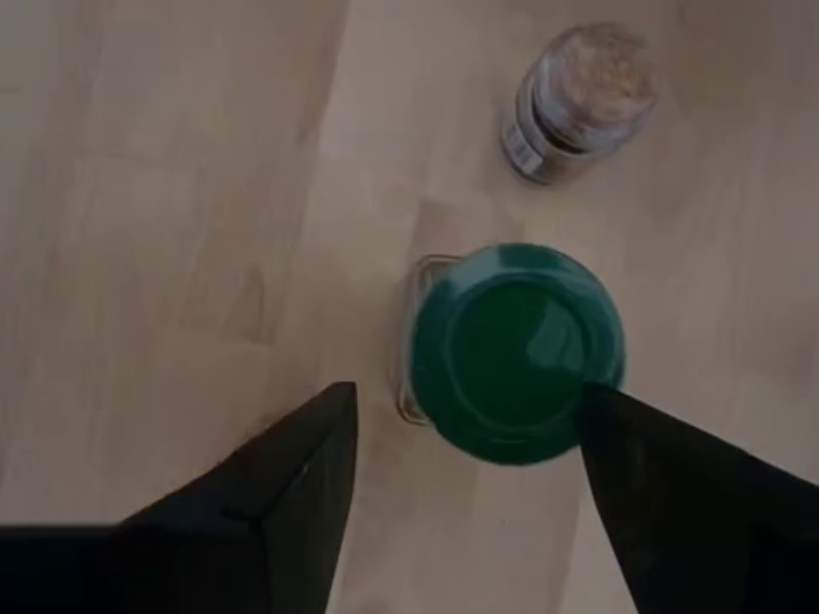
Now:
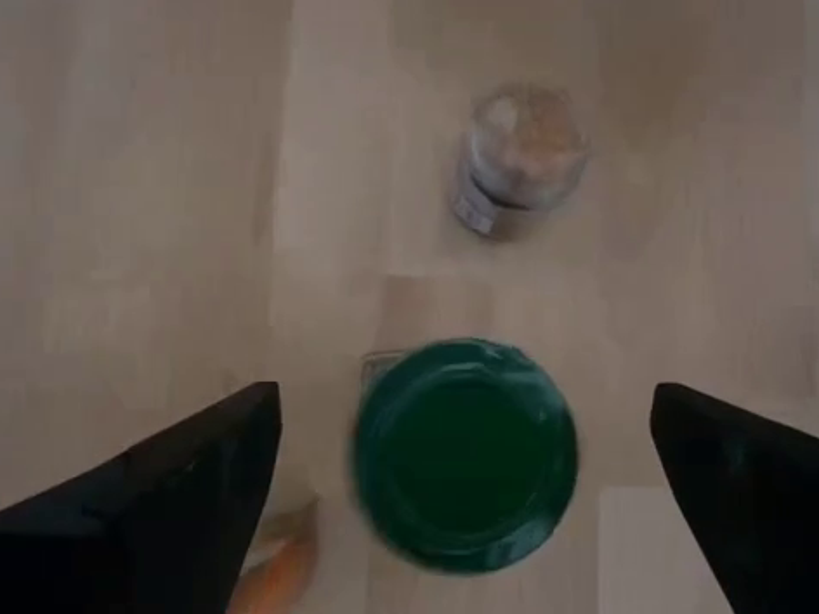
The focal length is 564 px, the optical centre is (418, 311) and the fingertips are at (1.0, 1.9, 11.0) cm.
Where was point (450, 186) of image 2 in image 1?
[504, 119]
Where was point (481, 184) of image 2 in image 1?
[541, 117]
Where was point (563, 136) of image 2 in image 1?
[632, 82]
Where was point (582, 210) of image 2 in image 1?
[626, 166]
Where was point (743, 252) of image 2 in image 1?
[769, 235]
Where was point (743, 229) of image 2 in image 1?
[773, 214]
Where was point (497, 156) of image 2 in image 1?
[566, 89]
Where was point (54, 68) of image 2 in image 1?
out of view
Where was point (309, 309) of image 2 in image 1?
[345, 219]
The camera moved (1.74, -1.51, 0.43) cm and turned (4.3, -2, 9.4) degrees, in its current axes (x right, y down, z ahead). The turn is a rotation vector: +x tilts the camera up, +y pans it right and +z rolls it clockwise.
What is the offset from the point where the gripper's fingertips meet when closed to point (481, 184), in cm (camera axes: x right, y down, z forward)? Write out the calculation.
In image 1: (541, 117)
Lens distortion: small
Corrected for the turn = (541, 117) rotated by (-4.3, 2, -9.4) degrees = (529, 143)
Parallax in x = 529 - 481 = 48 px
Pixels from centre = 529 - 418 = 111 px
Depth = (focal length · move right - pixels from centre · move ahead) / parallax = (564 · 1.74 - 111 · 0.43) / 48 = (981.36 - 47.73) / 48 = 933.63 / 48 = 19.5 cm
Right of the camera = (x - centre x) · depth / focal length = (481 - 418) · 19.5 / 564 = 2.2 cm
Down from the camera = (y - centre y) · depth / focal length = (184 - 311) · 19.5 / 564 = -4.4 cm
Offset = (right, down, depth) - fingertips = (2.2, -4.4, 19.5) - (1.0, 1.9, 11.0) = (1.2, -6.3, 8.5) cm
Between the fingers? no
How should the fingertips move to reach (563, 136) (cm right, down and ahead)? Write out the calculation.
In image 1: (632, 82)
Lens distortion: small
Corrected for the turn = (632, 82) rotated by (-4.3, 2, -9.4) degrees = (612, 95)
Parallax in x = 612 - 563 = 49 px
Pixels from centre = 612 - 418 = 194 px
Depth = (focal length · move right - pixels from centre · move ahead) / parallax = (564 · 1.74 - 194 · 0.43) / 49 = (981.36 - 83.42) / 49 = 897.94 / 49 = 18.3 cm
Right of the camera = (x - centre x) · depth / focal length = (563 - 418) · 18.3 / 564 = 4.7 cm
Down from the camera = (y - centre y) · depth / focal length = (136 - 311) · 18.3 / 564 = -5.7 cm
Offset = (right, down, depth) - fingertips = (4.7, -5.7, 18.3) - (1.0, 1.9, 11.0) = (3.7, -7.6, 7.3) cm
Between the fingers? no
